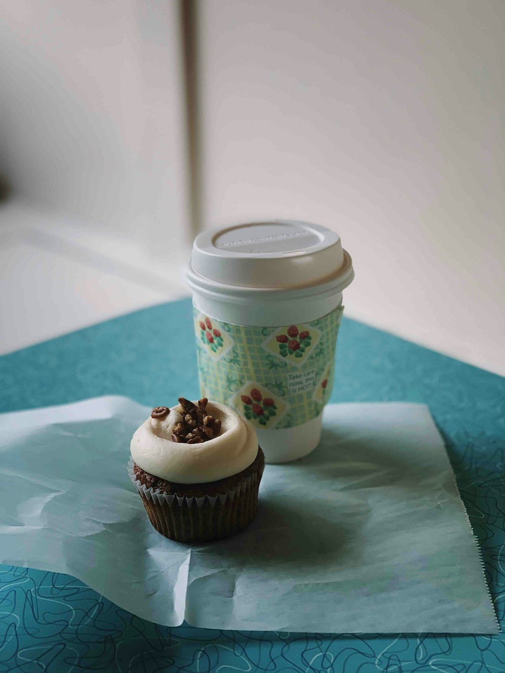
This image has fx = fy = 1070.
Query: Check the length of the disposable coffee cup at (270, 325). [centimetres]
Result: Around 13.4 cm, longest side.
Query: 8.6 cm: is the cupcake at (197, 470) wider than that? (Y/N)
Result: N
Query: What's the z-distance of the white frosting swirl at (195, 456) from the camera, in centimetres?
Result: I'd say 53.7 cm.
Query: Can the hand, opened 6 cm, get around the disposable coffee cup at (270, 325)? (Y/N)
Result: N
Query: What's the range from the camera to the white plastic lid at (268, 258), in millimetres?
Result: The white plastic lid at (268, 258) sits about 572 mm away.
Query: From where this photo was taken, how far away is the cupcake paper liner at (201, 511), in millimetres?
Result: The camera is 546 mm from the cupcake paper liner at (201, 511).
